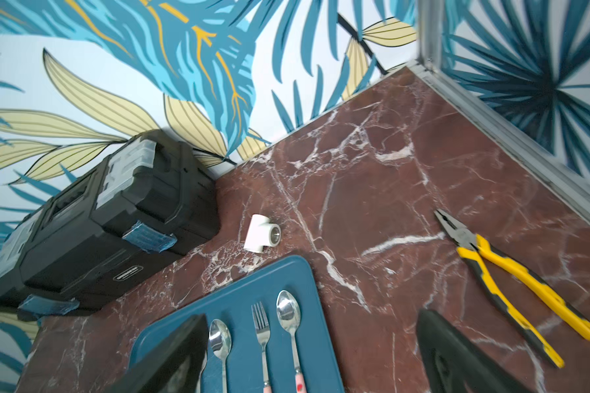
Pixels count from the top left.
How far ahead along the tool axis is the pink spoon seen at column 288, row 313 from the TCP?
15.4 cm.

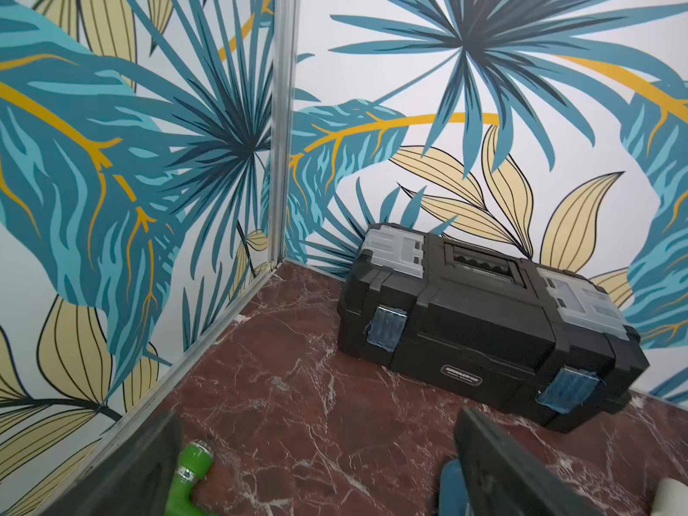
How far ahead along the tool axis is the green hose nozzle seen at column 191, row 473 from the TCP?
13.1 cm.

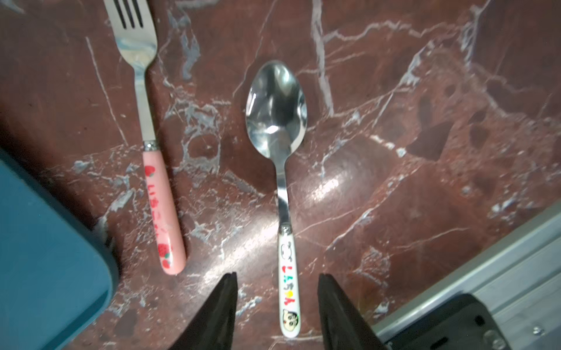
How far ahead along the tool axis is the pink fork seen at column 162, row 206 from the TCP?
4.0 cm.

